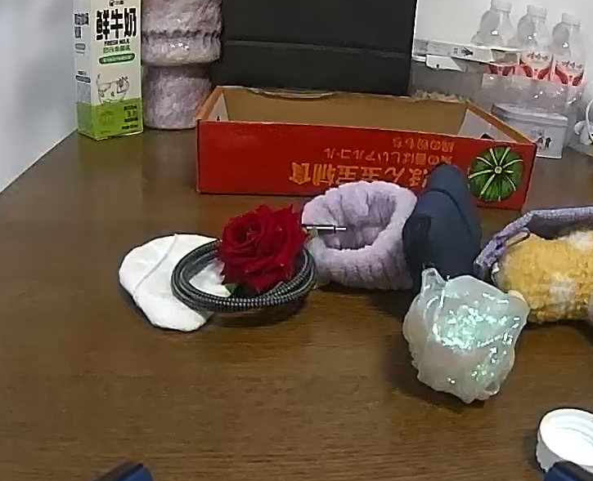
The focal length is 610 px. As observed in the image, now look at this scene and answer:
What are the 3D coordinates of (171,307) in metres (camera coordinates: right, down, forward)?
(-0.074, 0.039, 0.356)

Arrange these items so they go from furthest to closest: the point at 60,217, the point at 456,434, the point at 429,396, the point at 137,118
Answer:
the point at 137,118, the point at 60,217, the point at 429,396, the point at 456,434

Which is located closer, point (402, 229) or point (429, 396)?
point (429, 396)

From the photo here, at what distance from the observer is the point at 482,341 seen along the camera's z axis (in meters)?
0.274

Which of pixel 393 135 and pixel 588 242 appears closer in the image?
pixel 588 242

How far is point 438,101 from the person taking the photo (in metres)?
0.774

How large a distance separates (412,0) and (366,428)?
2.186ft

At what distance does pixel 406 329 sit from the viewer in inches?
11.59

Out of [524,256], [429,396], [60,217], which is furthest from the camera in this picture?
[60,217]

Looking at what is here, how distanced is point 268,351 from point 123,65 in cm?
56.9

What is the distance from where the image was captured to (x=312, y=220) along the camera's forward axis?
16.35 inches

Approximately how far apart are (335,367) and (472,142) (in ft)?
1.068

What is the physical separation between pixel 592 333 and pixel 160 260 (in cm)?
29.2

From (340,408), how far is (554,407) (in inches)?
4.54

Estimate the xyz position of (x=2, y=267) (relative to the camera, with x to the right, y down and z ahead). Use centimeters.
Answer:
(-22.1, 1.5, 42.2)

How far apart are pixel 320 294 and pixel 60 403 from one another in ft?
0.606

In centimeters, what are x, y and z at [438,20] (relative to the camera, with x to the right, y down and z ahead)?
(21.5, -35.3, 90.7)

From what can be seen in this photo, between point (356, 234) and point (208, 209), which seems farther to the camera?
point (208, 209)

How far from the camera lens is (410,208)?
0.400 metres

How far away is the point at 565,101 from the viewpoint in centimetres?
90.6

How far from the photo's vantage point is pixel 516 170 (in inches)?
22.75

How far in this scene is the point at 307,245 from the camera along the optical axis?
0.404 metres

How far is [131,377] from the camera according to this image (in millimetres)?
307
